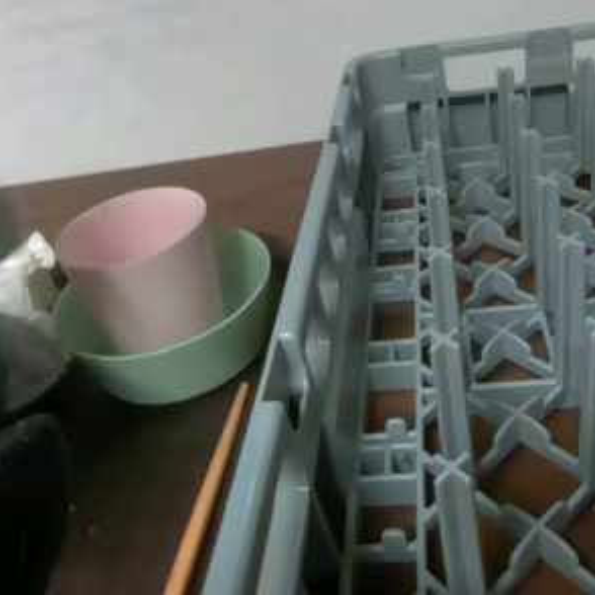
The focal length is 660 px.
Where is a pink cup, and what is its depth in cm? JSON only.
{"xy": [152, 229], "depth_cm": 35.1}
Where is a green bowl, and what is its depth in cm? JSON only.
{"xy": [166, 375], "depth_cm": 31.6}
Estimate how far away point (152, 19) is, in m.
0.567
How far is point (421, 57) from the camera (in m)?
0.496
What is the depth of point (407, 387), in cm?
32.7
